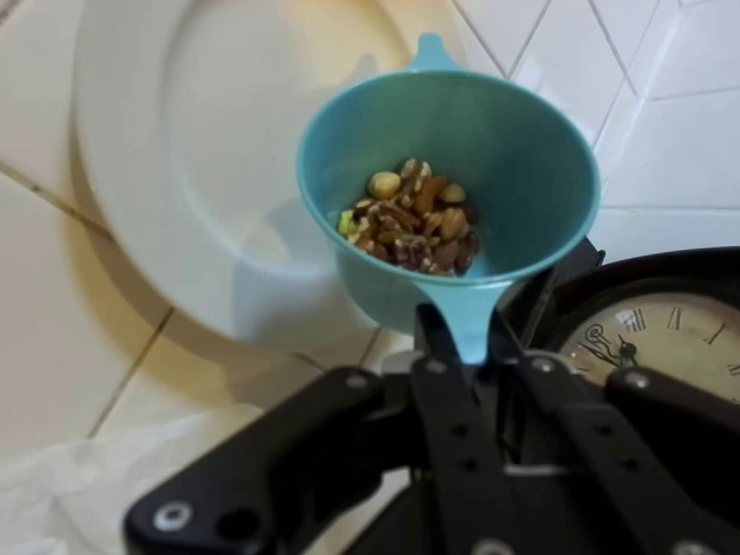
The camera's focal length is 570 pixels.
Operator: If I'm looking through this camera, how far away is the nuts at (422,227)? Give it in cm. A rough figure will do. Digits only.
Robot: 23
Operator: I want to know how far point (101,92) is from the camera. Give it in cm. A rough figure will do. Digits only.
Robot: 21
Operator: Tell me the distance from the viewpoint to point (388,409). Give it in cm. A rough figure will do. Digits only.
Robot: 12
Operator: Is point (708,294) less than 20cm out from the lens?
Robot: no
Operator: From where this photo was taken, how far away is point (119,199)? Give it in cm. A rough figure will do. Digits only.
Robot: 21
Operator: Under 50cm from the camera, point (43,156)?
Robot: yes
